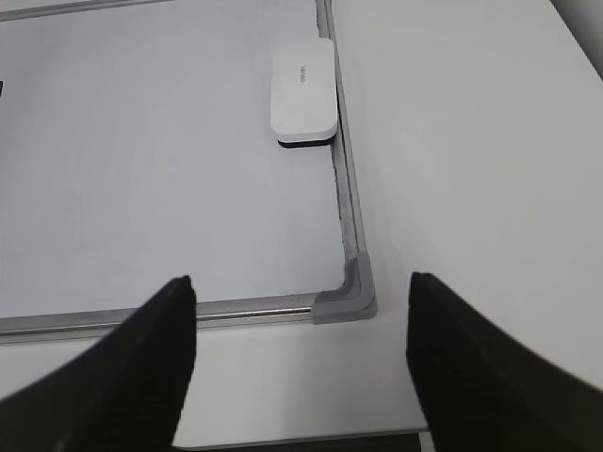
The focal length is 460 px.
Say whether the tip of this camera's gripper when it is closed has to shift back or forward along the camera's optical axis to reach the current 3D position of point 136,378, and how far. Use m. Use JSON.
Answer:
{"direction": "back", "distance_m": 0.041}

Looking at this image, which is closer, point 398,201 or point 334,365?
point 334,365

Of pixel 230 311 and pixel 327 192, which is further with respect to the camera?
pixel 327 192

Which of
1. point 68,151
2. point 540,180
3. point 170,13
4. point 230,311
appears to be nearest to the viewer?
point 230,311

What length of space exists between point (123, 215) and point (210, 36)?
24.4 cm

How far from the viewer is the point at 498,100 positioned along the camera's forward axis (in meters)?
0.43

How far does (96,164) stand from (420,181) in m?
0.29

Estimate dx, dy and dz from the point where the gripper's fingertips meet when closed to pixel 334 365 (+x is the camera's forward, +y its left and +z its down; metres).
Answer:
(0.193, -0.022, 0.081)

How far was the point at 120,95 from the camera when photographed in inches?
18.93

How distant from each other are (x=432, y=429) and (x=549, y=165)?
1.133 feet

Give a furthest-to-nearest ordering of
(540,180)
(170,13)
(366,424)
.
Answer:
(170,13) → (540,180) → (366,424)

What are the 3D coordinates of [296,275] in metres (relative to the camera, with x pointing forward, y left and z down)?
(0.345, 0.005, 0.050)

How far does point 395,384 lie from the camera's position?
304 millimetres

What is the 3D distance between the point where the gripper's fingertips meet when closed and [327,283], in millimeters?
220

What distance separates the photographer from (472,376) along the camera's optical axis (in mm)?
83

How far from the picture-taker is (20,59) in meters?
0.53

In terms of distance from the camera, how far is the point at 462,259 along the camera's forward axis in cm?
34.8

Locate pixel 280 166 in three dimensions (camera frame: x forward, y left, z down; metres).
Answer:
(0.407, 0.021, -0.038)

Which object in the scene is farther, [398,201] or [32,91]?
[32,91]

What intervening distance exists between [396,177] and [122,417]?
345mm

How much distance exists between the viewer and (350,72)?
1.555ft

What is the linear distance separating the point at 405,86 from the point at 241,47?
0.18 m

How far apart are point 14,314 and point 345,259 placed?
0.25 metres

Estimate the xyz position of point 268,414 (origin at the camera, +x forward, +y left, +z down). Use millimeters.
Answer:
(301, 23, 133)

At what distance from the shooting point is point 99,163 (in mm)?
430

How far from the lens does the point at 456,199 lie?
378 millimetres

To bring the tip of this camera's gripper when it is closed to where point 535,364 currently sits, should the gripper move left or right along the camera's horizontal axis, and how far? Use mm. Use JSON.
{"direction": "right", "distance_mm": 41}
